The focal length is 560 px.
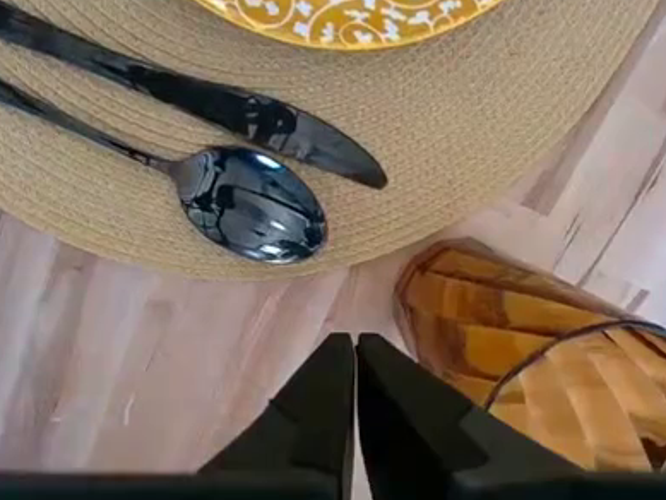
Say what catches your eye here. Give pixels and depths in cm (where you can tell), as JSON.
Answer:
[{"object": "spoon", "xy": [101, 141], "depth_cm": 22.6}, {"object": "amber glass", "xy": [555, 363]}]

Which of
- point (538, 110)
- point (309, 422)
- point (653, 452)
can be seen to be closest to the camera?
point (309, 422)

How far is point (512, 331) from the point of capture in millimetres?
198

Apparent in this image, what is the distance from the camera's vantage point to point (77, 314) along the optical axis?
25.4 centimetres

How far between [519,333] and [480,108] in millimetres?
112

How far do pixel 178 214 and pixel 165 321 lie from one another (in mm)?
55

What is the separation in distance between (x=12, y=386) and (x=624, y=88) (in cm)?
32.7

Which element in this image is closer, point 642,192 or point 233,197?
point 233,197

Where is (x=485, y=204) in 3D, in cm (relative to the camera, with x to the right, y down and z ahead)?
(7.4, -2.2, 27.8)

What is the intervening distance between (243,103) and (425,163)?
8.8 centimetres

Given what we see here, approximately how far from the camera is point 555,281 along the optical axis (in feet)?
0.733

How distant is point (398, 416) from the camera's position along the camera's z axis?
0.075 m

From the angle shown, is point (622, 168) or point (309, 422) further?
point (622, 168)

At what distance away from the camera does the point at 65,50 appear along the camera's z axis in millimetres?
211

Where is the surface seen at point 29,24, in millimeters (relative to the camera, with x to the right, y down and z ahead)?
(-114, -85, 205)

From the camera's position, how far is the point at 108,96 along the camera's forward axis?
8.73 inches

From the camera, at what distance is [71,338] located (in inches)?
10.16

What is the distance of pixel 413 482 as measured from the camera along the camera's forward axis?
0.232 feet
